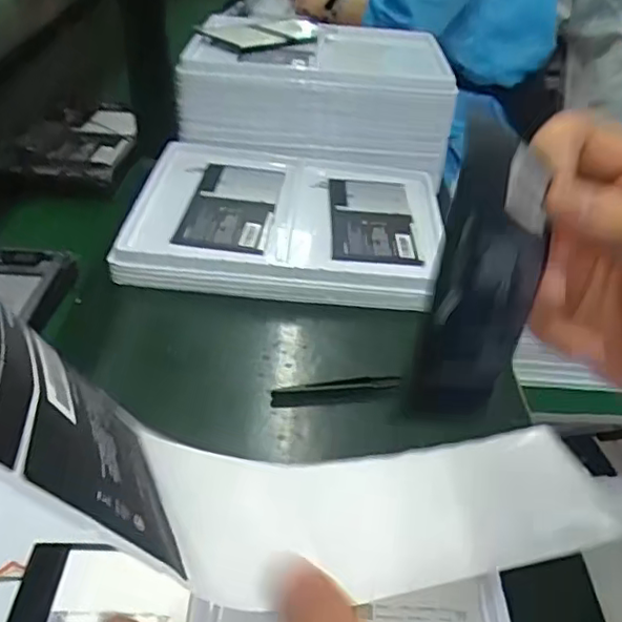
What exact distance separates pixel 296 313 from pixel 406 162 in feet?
0.880

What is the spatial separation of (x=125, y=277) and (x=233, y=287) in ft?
0.333

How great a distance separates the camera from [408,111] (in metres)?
0.756

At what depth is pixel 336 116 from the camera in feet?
2.487

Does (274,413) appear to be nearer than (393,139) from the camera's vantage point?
Yes

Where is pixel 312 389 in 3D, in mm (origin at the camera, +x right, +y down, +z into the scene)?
(1, 63, 506)

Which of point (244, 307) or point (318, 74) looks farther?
point (318, 74)

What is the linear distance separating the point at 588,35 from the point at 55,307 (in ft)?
4.639

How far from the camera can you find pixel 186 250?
0.607 meters

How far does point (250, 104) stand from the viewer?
74.5 cm

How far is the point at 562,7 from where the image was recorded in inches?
54.86

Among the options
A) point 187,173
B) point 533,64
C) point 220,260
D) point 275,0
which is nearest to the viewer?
point 220,260

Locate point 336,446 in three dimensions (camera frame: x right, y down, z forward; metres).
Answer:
(0.019, 0.101, 0.471)

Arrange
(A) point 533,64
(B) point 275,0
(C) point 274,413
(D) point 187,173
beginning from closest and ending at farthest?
(C) point 274,413
(D) point 187,173
(A) point 533,64
(B) point 275,0

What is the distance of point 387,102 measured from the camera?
2.479ft

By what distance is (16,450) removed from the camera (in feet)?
0.561

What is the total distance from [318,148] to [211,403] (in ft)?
1.278

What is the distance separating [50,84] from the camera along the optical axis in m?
0.905

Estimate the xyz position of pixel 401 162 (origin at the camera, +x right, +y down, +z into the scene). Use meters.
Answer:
(0.109, -0.179, 0.763)

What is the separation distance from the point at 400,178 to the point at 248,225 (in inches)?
8.68

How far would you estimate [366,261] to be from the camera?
611 millimetres

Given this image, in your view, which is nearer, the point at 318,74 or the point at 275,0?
the point at 318,74

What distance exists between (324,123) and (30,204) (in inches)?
13.98
